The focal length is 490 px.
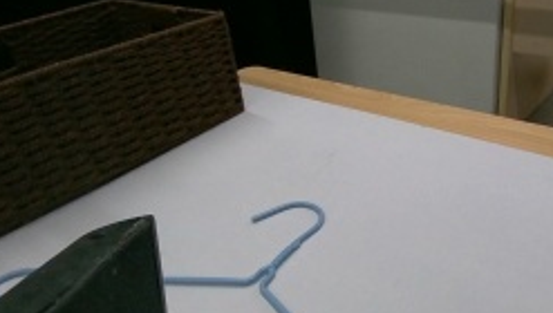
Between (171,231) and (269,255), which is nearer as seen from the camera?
(269,255)

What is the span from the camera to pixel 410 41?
5.129ft

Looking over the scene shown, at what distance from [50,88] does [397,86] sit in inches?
53.53

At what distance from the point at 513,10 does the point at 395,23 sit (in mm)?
380

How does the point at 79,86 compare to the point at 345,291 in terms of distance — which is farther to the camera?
the point at 79,86

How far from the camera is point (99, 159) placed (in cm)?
51.2

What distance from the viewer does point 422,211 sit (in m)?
0.38

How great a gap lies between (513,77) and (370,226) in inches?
50.41

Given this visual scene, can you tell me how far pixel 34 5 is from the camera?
1167 mm

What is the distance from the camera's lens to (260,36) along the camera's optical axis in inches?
61.47

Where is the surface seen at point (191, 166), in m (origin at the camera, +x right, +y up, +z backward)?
(-0.086, -0.012, -0.526)

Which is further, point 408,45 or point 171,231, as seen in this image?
point 408,45

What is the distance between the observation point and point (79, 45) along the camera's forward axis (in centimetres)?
73.1

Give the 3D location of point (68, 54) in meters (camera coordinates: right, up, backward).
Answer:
(-0.279, 0.137, -0.729)

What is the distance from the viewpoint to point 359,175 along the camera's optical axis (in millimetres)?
447

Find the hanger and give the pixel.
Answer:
(269,302)

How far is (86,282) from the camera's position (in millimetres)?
72

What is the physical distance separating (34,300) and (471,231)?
1.096ft
